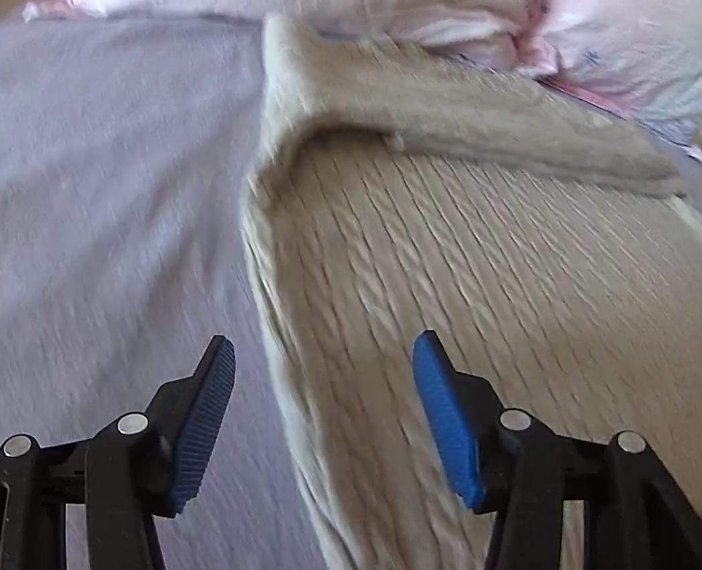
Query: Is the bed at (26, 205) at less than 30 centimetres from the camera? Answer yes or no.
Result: Yes.
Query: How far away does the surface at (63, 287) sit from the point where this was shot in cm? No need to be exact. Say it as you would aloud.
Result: Twelve centimetres.
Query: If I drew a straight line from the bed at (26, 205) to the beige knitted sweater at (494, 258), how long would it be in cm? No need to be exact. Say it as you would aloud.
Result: Twenty-two centimetres.
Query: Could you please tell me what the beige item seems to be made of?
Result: It seems to be made of knitted yarn.
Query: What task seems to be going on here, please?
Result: Possibly folding or spreading out a textile.
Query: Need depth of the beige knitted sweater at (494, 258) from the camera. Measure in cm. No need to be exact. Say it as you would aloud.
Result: Nineteen centimetres.
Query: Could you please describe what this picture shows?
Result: A two-fingered gripper with blue pads is held above a beige cable-patterned textile, partly folded over, on a lavender-grey sheet with pale floral pillows behind it.
